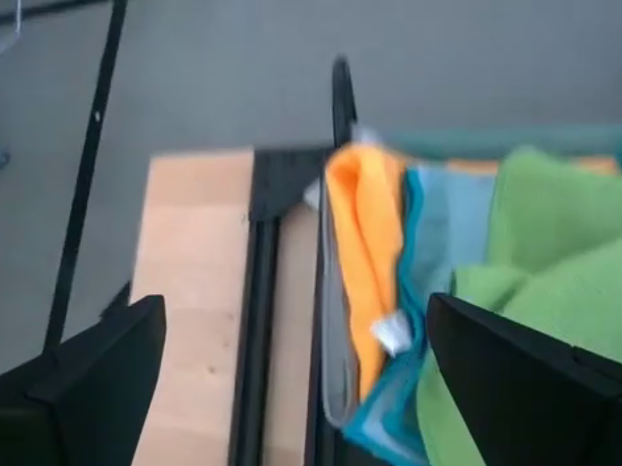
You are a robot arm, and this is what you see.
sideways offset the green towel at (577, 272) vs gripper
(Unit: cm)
That's 13.9 centimeters to the right.
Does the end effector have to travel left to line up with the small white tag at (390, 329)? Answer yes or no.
no
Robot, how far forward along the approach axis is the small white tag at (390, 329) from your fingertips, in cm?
Looks like 10.0 centimeters.
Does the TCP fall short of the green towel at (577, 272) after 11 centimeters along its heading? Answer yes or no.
no
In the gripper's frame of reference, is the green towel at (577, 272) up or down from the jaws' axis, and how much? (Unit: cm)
It's 2.6 centimeters down in the gripper's frame.
